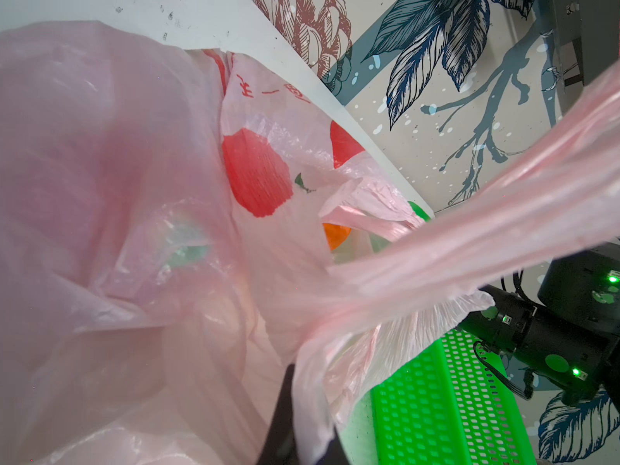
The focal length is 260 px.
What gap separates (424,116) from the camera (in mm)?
668

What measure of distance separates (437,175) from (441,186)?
0.059 metres

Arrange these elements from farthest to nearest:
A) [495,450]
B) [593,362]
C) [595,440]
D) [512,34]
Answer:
[595,440], [512,34], [495,450], [593,362]

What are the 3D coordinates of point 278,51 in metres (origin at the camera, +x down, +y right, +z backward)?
(-0.299, -0.056, -0.451)

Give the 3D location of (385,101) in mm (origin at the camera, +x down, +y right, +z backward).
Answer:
(-294, 179, -628)

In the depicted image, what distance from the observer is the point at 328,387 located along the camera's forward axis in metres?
0.132

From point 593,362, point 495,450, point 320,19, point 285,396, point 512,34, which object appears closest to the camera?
point 285,396

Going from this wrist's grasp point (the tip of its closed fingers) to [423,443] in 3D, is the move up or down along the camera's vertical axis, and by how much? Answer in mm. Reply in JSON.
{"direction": "down", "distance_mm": 131}

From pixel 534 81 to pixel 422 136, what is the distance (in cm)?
24.2

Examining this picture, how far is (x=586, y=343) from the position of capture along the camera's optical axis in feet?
0.771

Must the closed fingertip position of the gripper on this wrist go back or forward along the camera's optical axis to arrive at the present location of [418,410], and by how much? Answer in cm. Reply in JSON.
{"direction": "forward", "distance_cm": 16.4}

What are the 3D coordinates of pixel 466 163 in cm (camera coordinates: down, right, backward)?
(-19.4, 46.5, -79.8)

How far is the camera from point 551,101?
2.110 feet

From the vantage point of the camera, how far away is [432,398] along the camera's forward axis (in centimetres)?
25.1

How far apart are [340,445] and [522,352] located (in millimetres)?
283

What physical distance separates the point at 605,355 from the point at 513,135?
66.9 cm

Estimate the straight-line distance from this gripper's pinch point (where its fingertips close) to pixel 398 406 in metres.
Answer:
0.239

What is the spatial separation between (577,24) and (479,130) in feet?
1.140

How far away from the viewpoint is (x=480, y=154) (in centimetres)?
77.0

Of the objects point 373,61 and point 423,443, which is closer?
point 423,443

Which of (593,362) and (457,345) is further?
(457,345)

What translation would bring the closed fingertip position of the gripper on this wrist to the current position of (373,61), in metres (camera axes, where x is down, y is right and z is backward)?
(-0.390, 0.138, -0.458)

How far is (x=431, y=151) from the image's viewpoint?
758 millimetres

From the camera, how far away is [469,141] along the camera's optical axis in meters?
0.734

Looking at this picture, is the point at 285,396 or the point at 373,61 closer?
the point at 285,396

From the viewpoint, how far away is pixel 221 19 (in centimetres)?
34.9
